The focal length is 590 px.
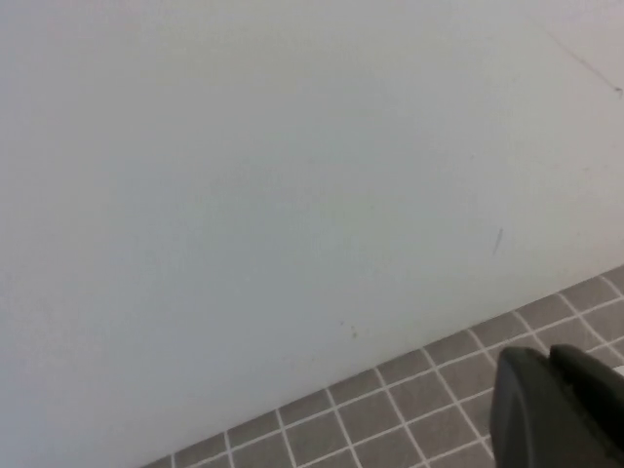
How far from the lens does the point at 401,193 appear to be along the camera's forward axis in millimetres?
481

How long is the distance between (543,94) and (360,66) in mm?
169

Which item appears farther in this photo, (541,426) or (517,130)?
(517,130)

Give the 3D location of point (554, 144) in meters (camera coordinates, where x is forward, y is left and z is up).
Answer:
(0.512, -0.212, 0.084)

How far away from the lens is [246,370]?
0.53 meters

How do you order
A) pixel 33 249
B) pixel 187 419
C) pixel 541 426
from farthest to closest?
1. pixel 187 419
2. pixel 33 249
3. pixel 541 426

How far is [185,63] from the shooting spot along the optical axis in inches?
14.17

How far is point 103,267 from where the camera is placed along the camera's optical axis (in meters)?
0.42

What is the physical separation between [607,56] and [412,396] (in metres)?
0.34

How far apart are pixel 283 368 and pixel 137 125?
272 millimetres

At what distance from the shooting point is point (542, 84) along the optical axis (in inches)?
18.48

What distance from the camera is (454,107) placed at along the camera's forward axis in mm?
452

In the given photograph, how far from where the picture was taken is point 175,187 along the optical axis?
1.324 feet

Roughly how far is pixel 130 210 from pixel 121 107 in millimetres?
73

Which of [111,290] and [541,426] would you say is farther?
[111,290]

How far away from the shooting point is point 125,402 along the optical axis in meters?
0.50

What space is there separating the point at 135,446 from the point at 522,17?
1.548ft

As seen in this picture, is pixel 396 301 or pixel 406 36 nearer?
pixel 406 36

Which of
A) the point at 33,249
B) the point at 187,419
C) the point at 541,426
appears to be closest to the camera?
the point at 541,426

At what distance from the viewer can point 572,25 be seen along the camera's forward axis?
44.8 centimetres

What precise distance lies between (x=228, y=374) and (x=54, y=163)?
24.6 centimetres

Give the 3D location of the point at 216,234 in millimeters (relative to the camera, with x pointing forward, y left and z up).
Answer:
(437, 68, 6)

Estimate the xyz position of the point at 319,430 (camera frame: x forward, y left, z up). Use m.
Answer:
(0.557, -0.010, -0.178)
